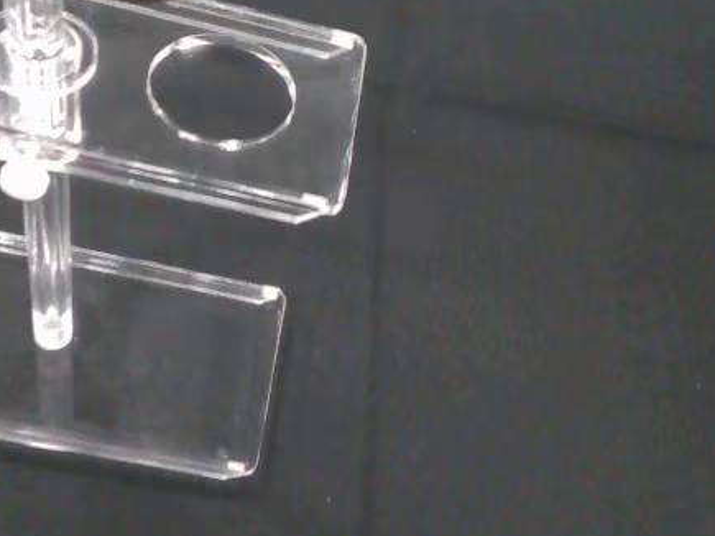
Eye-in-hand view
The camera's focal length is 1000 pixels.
Is pixel x=74, y=153 at less than 700 millimetres from the camera?
1: Yes 2: No
-> 1
What's the camera's distance to pixel x=334, y=272?
1: 202 millimetres 2: 323 millimetres 3: 825 millimetres 4: 516 millimetres
-> 4
In terms of distance from the camera, does pixel x=99, y=523 exceed pixel x=216, y=265?
1: No 2: Yes
-> 1
For this image, determine the depth of pixel x=567, y=487.
1: 480 millimetres 2: 789 millimetres 3: 1299 millimetres 4: 2137 millimetres
-> 1
I'd like the distance from the camera to pixel x=352, y=324.
1: 937 millimetres 2: 501 millimetres
-> 2
Where along the depth axis is pixel x=184, y=383, counting from the camera?
1: 308 millimetres 2: 462 millimetres
-> 2
how far between pixel x=99, y=523 and pixel x=567, y=487
1: 135 millimetres 2: 213 millimetres 3: 85 millimetres 4: 337 millimetres
-> 2
